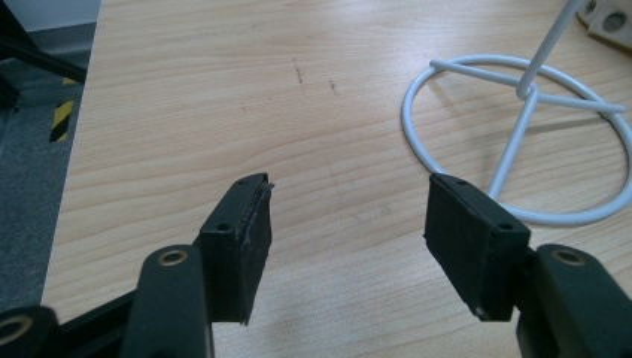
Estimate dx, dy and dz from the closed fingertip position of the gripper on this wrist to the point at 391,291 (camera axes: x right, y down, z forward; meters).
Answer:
(0.025, 0.044, 0.034)

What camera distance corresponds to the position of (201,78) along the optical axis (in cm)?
23.4

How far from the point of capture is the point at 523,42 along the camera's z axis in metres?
0.26

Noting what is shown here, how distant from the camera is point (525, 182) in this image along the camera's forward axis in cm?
18.0

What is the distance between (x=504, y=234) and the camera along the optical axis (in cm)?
7.1

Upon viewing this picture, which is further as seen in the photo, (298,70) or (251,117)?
(298,70)

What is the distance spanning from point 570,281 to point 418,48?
23.0 cm

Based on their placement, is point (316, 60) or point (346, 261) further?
point (316, 60)

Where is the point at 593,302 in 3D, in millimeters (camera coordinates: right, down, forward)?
(47, 21, 54)

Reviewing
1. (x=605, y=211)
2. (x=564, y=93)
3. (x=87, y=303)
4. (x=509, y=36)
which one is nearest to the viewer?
(x=87, y=303)

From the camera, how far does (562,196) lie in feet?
0.57

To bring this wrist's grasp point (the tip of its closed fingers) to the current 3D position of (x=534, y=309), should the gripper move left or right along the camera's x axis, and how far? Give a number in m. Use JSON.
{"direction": "right", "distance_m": 0.035}

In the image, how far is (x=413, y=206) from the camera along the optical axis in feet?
0.57

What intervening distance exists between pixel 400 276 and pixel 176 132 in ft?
0.52

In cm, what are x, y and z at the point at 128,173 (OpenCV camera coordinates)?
(-10.9, -0.3, 18.7)

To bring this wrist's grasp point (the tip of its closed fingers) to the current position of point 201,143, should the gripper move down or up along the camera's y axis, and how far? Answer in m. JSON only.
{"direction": "up", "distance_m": 0.029}

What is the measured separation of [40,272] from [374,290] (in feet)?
3.53

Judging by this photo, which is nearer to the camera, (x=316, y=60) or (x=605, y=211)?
(x=605, y=211)

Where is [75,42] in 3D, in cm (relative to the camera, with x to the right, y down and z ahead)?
(-104.6, -59.4, 139.3)

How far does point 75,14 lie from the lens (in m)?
1.36

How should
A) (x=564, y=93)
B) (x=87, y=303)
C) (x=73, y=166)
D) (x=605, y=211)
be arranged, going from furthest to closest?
(x=564, y=93) → (x=73, y=166) → (x=605, y=211) → (x=87, y=303)

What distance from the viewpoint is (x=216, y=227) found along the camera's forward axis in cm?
7.2

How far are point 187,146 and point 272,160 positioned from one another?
54 millimetres

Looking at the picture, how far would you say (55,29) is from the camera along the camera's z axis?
1342 millimetres

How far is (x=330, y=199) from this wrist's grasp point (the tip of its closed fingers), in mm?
63

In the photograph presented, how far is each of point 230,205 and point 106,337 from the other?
0.04 meters

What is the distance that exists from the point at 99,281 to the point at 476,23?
32.2 cm
